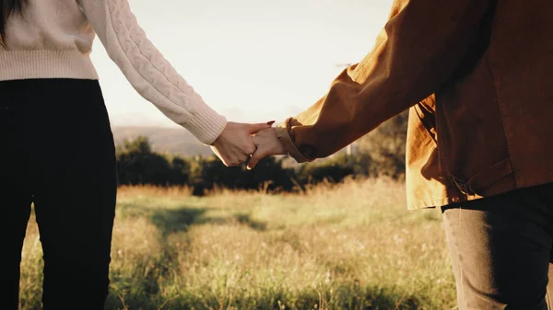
[request] How far does the jacket cuff seen at (290,143) lie from the point of view of this shot, in meters?
[reply] 1.87
[request] Along its longest axis, how long is the jacket cuff seen at (290,143), in meters?
[reply] 0.12
